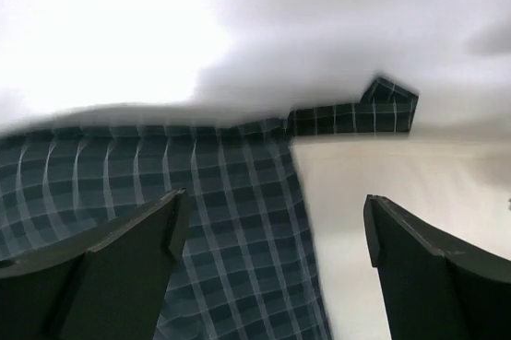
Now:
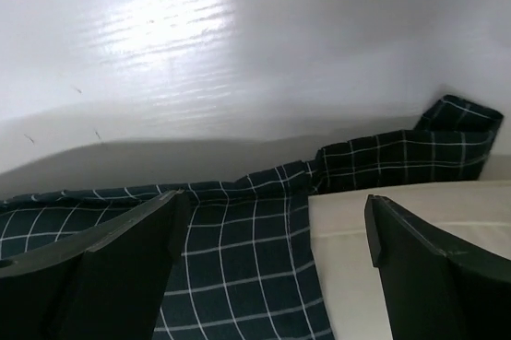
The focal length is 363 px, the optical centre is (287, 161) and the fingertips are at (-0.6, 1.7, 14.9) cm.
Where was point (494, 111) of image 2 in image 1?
[410, 93]
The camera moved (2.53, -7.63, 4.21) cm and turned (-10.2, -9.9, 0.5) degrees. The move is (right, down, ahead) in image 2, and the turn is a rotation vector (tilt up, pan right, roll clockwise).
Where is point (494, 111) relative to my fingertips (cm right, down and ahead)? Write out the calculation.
In image 1: (410, 93)
Lens distortion: small
With the camera's turn undone = (410, 93) rotated by (10.2, 9.9, -0.5) degrees = (493, 13)
Disparity in y = 13 − 111 = -98 px
Pixels from centre = 13 − 161 = -148 px
Depth = (focal length × move down − pixels from centre × move ahead) ÷ disparity = (363 × (-7.63) − (-148) × 4.21) ÷ (-98) = (-2769.69 − (-623.08)) ÷ (-98) = -2146.61 ÷ (-98) = 21.9 cm
Right of the camera ≈ 12.7 cm
Down from the camera ≈ -3.1 cm
Offset = (right, down, depth) − fingertips = (12.7, -3.1, 21.9) − (-0.6, 1.7, 14.9) = (13.3, -4.8, 7.0) cm
Between the fingers? no
